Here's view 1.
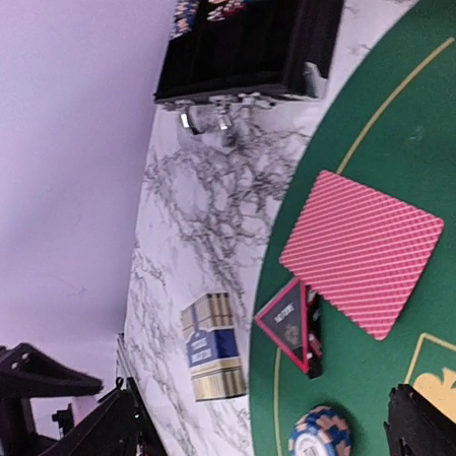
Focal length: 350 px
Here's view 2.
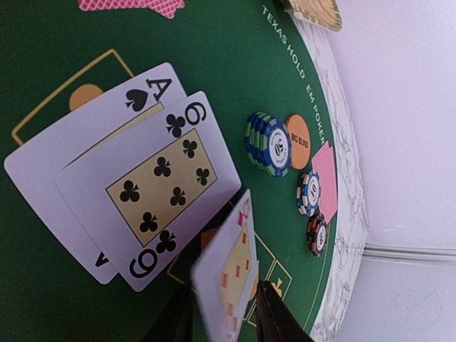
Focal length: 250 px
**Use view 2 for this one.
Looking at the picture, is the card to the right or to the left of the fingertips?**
Left

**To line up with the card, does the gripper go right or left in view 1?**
Right

